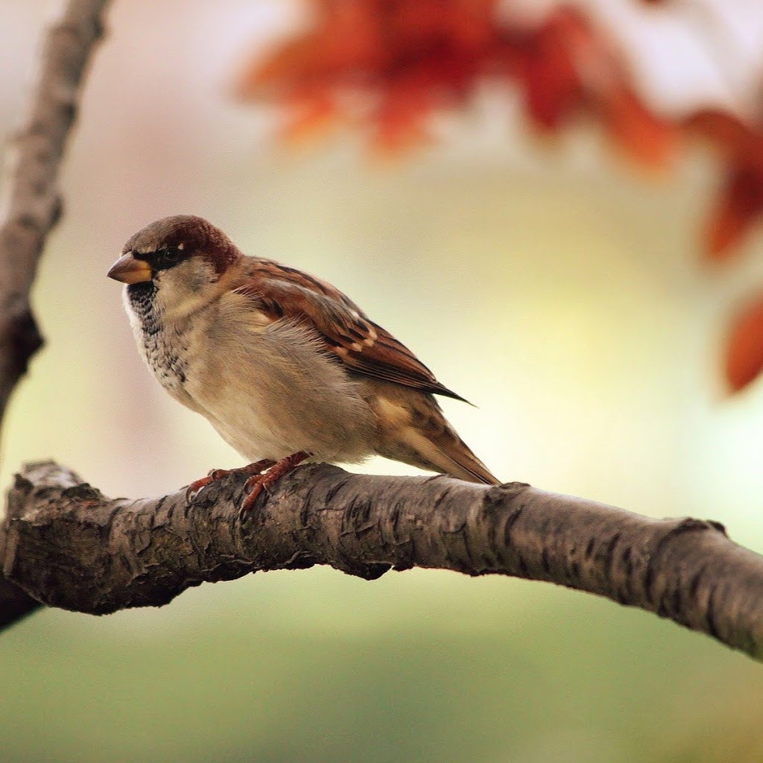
Q1. How far from the camera would you say the house sparrow seen at (x=279, y=358) is?
A1. 481 millimeters

Q2. Which one is more in the foreground, the spot at pixel (x=451, y=507) or the spot at pixel (x=121, y=511)?
A2. the spot at pixel (x=451, y=507)

Q3. Are the camera and the spot at pixel (x=480, y=40) less than 300 millimeters apart?
A3. no

Q4. Camera-to-spot at pixel (x=485, y=21) range?
A4. 468 millimeters

